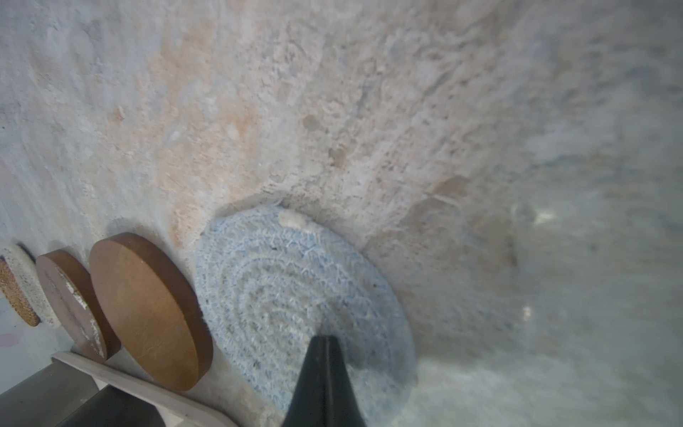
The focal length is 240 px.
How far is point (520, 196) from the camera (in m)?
0.059
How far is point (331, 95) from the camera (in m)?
0.072
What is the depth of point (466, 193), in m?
0.064
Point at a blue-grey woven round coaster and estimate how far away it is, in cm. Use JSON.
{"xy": [273, 281], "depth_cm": 9.8}
